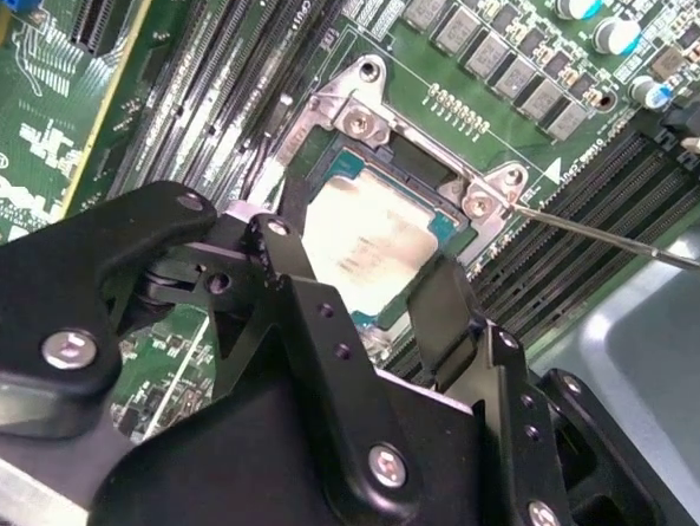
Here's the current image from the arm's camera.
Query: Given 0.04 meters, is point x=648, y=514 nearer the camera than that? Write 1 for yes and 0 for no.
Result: 0
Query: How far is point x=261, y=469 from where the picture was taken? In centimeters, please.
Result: 6.1 centimeters
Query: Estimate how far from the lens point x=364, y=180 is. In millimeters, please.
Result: 144 millimeters
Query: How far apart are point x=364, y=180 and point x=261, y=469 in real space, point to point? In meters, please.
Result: 0.100 meters
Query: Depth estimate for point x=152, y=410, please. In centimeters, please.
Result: 21.1 centimeters
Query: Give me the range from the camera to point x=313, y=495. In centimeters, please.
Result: 6.1 centimeters
